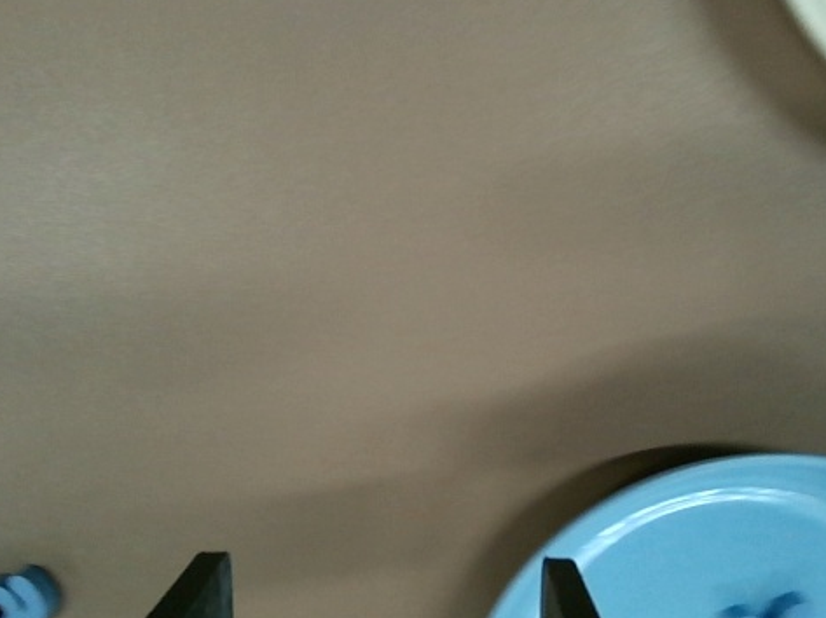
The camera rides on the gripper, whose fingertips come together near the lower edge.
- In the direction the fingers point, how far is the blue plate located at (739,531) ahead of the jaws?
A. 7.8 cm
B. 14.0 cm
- A
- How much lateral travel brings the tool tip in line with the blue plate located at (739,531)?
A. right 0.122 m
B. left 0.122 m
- A
